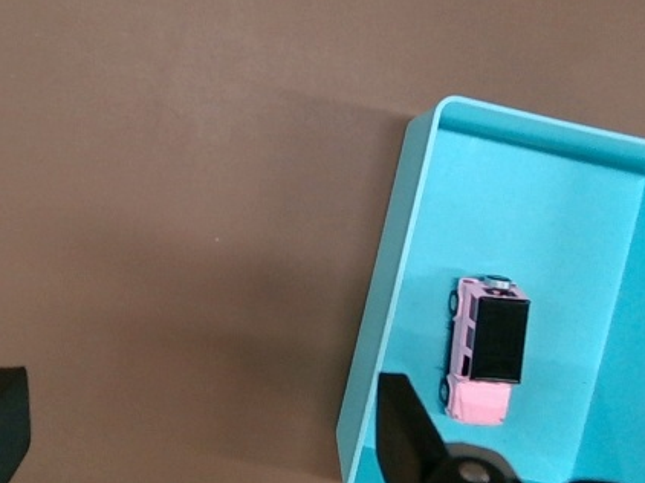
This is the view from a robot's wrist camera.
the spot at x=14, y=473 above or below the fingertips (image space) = below
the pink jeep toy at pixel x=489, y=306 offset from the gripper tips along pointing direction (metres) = 0.304
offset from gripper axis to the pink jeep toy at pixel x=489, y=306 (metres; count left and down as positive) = (-0.211, 0.085)
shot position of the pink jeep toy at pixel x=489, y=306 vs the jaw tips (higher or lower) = higher
